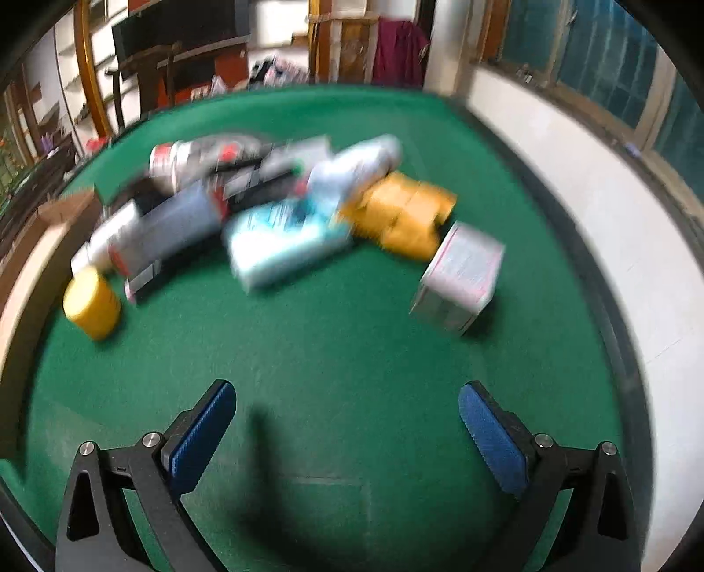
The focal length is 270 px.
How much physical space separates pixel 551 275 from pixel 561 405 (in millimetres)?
101

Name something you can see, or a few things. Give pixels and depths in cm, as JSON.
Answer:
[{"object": "yellow pouch", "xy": [405, 216], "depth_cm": 14.4}, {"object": "teal pack", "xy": [286, 247], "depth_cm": 13.9}, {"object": "pale box", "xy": [460, 282], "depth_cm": 11.2}]

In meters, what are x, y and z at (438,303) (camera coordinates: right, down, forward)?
(0.044, 0.000, 0.124)

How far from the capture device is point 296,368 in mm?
124

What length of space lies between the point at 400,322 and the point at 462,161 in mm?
214

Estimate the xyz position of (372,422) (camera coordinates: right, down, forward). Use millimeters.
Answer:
(11, 54, 112)

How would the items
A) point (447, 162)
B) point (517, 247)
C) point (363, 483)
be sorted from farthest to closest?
point (447, 162) > point (517, 247) > point (363, 483)

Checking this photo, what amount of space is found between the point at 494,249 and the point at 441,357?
6.2cm

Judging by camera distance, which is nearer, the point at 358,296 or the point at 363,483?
the point at 363,483

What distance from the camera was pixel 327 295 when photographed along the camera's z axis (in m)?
0.15

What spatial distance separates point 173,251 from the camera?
0.464ft

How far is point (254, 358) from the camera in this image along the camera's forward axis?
125mm

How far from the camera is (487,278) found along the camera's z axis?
0.11 m

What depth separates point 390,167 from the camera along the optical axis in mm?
157

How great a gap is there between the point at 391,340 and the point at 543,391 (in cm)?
9.7

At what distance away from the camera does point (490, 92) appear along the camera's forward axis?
1.10m

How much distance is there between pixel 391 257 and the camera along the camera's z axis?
16.1cm

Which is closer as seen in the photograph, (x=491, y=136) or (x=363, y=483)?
(x=363, y=483)
